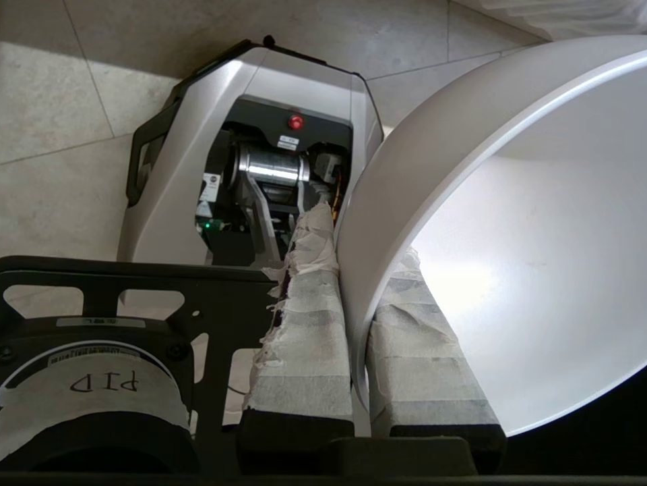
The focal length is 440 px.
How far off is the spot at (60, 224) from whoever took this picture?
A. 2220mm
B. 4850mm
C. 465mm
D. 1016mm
D.
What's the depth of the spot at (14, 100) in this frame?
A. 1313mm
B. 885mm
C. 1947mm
B.
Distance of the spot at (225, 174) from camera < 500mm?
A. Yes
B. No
B.
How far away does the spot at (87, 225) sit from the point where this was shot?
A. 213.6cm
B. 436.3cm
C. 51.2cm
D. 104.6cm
D.
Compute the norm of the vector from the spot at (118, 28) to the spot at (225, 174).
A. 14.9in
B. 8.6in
A.
